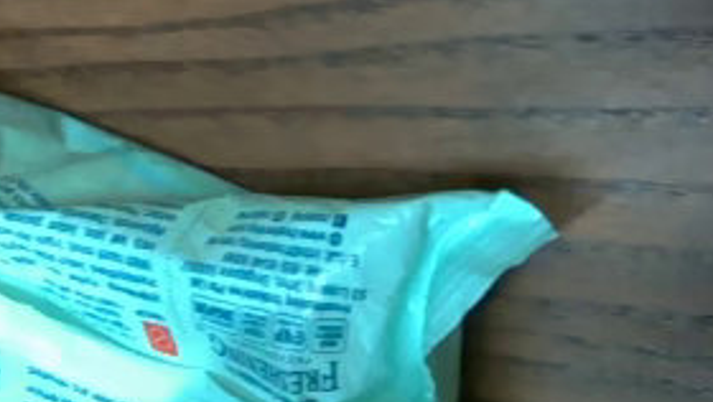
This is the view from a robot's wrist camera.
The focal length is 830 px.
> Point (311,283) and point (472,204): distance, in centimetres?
Somewhere around 2.1 cm.
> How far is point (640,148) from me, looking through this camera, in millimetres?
About 104 mm.
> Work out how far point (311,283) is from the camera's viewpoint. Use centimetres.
Estimated at 9.7 cm.
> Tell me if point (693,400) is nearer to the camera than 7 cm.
Nope.
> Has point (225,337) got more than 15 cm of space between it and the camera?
Nope.
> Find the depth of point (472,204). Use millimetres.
97 mm, roughly.
